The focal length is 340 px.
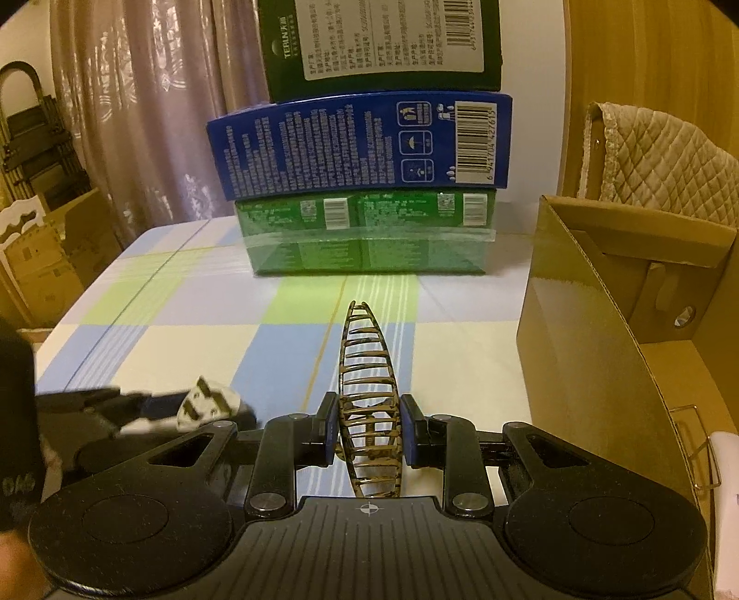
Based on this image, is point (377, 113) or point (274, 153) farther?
point (274, 153)

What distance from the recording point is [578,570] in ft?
0.115

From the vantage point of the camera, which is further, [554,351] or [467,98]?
[467,98]

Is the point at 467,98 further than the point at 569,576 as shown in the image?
Yes

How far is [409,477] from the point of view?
0.609 feet

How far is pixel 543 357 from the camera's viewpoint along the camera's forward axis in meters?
0.194

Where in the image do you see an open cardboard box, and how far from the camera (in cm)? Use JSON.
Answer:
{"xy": [601, 333], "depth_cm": 11.6}

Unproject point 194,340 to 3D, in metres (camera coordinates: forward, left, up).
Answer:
(0.312, 0.172, -0.021)

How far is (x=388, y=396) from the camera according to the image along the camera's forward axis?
133 mm

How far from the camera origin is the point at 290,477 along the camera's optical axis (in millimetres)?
65

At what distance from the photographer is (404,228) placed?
321 mm

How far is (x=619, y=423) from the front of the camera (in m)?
0.095

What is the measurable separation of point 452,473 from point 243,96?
1373 mm

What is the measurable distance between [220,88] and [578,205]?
1.354 m

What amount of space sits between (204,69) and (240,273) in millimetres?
1186

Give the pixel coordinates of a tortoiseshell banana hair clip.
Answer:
(368, 393)

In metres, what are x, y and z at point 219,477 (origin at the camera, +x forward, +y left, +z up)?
(0.068, 0.034, -0.036)

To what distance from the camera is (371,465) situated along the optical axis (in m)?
0.117

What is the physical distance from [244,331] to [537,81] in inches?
24.65
